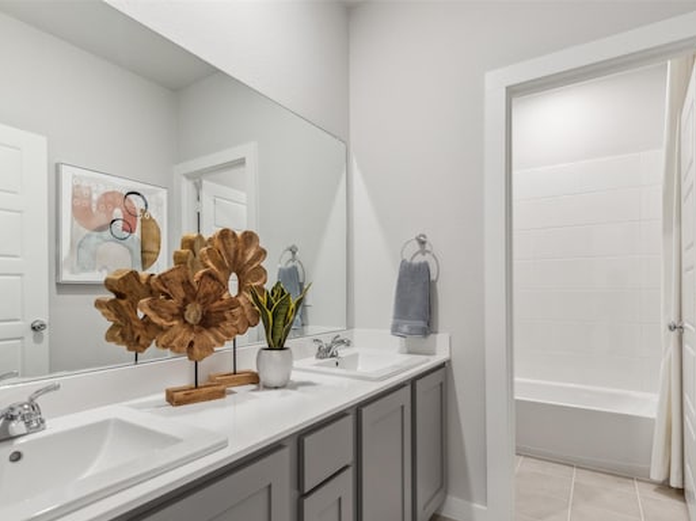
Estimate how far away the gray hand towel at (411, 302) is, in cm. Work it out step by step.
Endpoints: (413, 261), (410, 336)
Physical size ~ 36.3 cm
Size in pixels = sqrt((413 - 410)**2 + (336 - 261)**2) = 75 px
Focal length ~ 420 px
Depth = focal length * physical size / size in pixels = 420 * 36.3 / 75 = 203.3 cm
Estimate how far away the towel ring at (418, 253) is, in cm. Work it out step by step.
Endpoints: (401, 249), (440, 275)
Physical size ~ 22.9 cm
Size in pixels = sqrt((440 - 401)**2 + (275 - 249)**2) = 47 px
Depth = focal length * physical size / size in pixels = 420 * 22.9 / 47 = 204.6 cm
